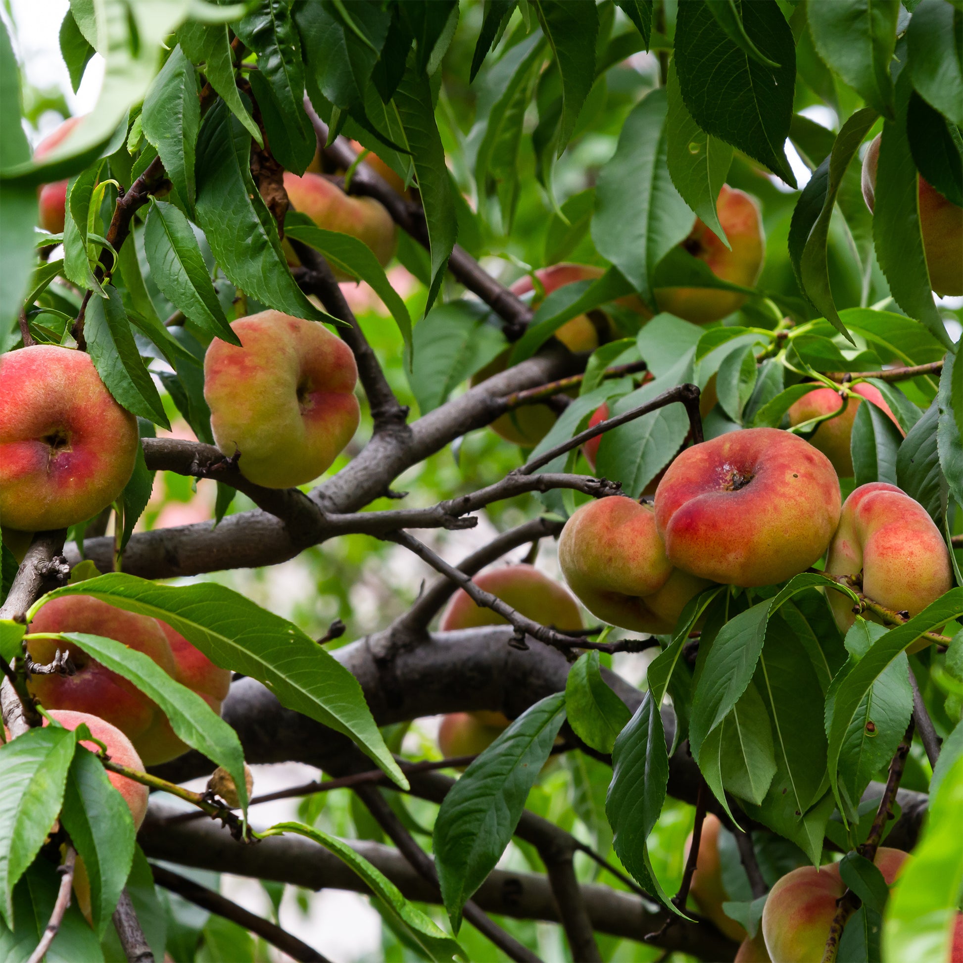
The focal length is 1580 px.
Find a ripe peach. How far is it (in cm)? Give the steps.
Pixel: (747, 506)
Edges: (657, 524), (838, 491)
Apparent size = √((838 − 657)² + (524 − 491)²) = 184 px
True size ≈ 6.0 cm
Distance = focal length × true size / apparent size = 1580 × 6.0 / 184 = 51.5 cm
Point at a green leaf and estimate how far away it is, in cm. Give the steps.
Pixel: (251, 650)
Edges: (104, 575), (405, 780)
Apparent size = √((405 − 104)² + (780 − 575)²) = 364 px
True size ≈ 10.9 cm
Distance = focal length × true size / apparent size = 1580 × 10.9 / 364 = 47.3 cm
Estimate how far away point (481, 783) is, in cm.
59.1
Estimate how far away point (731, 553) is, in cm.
50.3
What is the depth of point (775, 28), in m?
0.449
